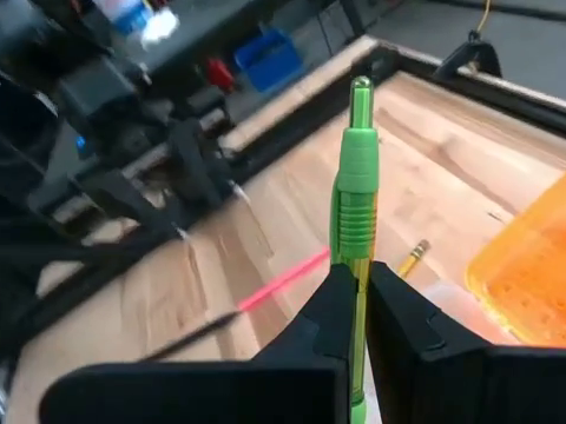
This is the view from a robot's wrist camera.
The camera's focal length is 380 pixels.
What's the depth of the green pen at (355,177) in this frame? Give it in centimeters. 9.5cm.
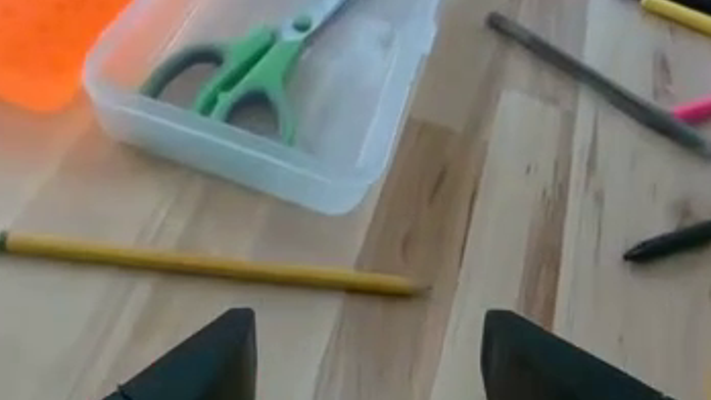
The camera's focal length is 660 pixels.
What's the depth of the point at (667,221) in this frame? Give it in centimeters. 33.9cm.
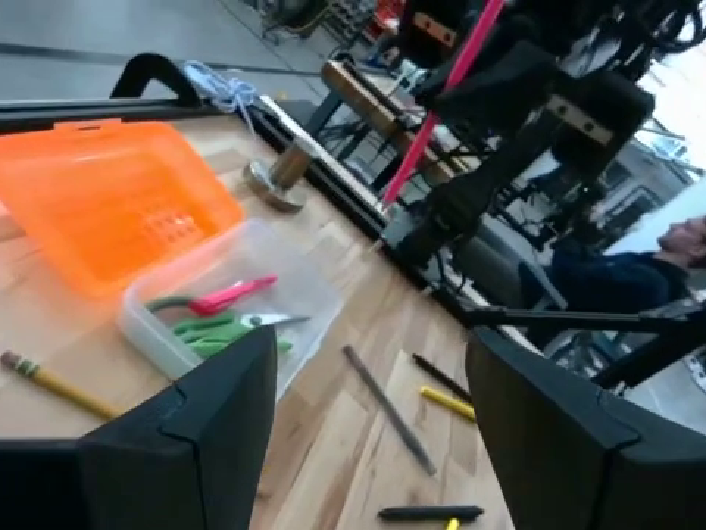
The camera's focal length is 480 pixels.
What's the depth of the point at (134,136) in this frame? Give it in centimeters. 45.5cm.
